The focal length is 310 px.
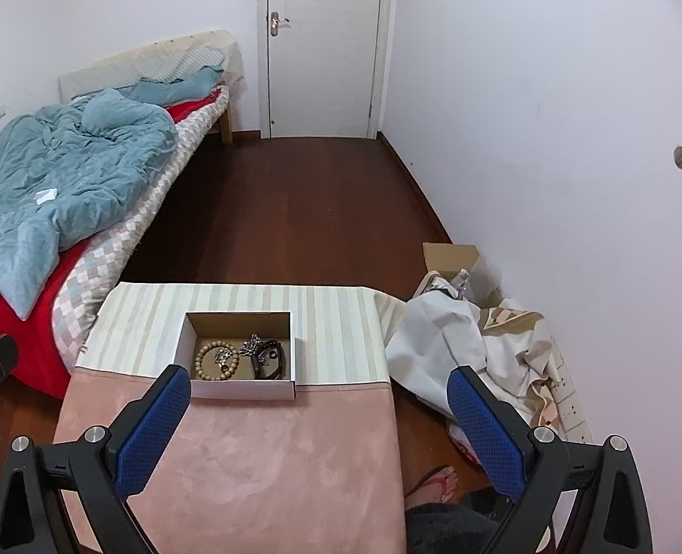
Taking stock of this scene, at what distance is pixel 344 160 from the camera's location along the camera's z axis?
2077 mm

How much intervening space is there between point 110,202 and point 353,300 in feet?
2.222

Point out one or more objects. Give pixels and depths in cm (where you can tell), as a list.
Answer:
- table [230,480]: 34.3 cm
- wooden bead bracelet [216,361]
- small open cardboard box [240,355]: 48.7 cm

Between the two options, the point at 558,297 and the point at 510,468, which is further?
the point at 558,297

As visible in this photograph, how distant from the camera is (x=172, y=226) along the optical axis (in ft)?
4.637

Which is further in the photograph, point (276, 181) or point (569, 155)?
point (276, 181)

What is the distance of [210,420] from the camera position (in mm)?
403

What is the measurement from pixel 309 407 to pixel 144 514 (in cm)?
31.3

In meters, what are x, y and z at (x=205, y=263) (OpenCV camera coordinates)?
(-0.581, -0.058, 1.249)

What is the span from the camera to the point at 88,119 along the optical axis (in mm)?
983

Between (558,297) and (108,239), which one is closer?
(108,239)

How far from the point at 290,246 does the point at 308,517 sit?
45.72 inches

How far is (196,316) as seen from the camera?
1.518ft

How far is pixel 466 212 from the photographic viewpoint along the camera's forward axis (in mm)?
1215

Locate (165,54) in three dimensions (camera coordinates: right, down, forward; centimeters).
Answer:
(-123.4, -163.6, 155.2)

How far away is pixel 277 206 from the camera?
1593 mm

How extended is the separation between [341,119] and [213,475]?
2483 millimetres

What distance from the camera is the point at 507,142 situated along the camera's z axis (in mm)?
875
